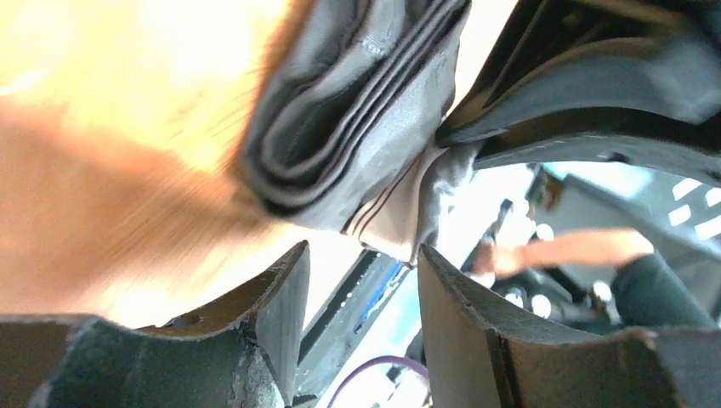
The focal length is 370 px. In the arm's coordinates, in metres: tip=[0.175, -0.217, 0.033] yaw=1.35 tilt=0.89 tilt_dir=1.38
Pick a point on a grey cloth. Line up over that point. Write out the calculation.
Grey cloth: pixel (356, 99)
Where the gripper would land: (322, 221)
Offset right in the image ≈ 0.013 m
Offset up in the image ≈ 0.057 m
Image right, in the arm's axes = (cos(yaw), sin(yaw)) = (cos(1.35), sin(1.35)) = (0.219, 0.976)
Image up, in the arm's axes = (-sin(yaw), cos(yaw)) = (-0.976, 0.219)
Move = offset right * image right + offset up * image up = 0.013 * (0.219, 0.976) + 0.057 * (-0.976, 0.219) = (-0.053, 0.025) m
New position = tip + move = (0.175, -0.217) + (-0.053, 0.025) = (0.122, -0.192) m
Length of the move = sqrt((-0.053)^2 + 0.025^2) = 0.059 m
Already lined up (within 0.02 m)? 0.059 >= 0.02, so no
